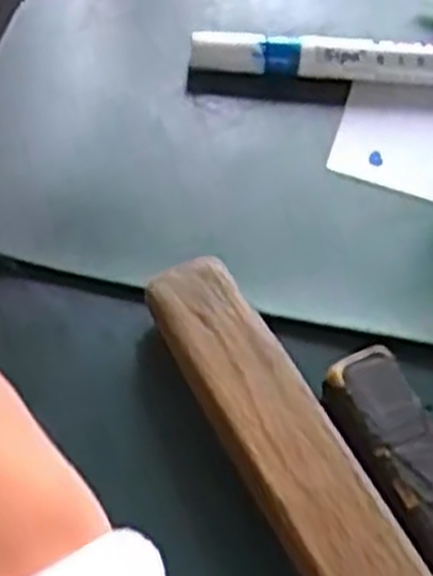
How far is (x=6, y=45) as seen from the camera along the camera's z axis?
347 millimetres

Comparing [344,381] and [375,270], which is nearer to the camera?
[344,381]

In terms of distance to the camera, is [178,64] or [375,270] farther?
[178,64]

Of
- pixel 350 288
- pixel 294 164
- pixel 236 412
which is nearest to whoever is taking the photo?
pixel 236 412

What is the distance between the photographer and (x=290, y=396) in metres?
0.268

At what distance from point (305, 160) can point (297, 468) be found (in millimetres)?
128

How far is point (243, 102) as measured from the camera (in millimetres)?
357

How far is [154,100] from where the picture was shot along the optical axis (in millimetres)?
350

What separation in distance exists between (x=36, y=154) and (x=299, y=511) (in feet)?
0.512

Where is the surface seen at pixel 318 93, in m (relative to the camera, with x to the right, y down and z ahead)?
(0.040, -0.077, 0.361)

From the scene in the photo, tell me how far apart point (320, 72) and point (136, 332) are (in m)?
0.132

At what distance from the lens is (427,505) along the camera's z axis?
26.4 cm

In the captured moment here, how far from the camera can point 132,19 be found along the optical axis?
1.237ft

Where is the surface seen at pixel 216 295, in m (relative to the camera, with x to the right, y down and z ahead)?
(0.000, 0.002, 0.283)

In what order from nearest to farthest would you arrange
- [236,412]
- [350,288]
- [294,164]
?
[236,412], [350,288], [294,164]

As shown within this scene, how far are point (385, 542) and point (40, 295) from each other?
13.2 cm

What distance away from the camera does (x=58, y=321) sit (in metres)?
0.303

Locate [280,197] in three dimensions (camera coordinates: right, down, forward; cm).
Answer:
(2.3, -3.3, 33.4)

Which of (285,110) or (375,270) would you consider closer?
(375,270)

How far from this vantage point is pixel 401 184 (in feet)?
1.114

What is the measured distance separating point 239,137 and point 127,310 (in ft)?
0.280

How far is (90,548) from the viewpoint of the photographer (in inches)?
5.89

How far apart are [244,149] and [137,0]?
91 millimetres
